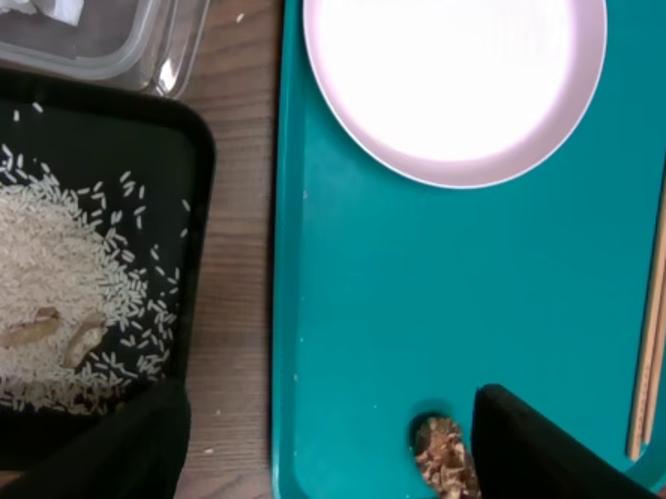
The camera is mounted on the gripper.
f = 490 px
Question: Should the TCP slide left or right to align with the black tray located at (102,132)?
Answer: left

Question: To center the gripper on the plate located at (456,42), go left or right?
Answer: right

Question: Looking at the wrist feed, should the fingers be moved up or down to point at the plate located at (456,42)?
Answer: up

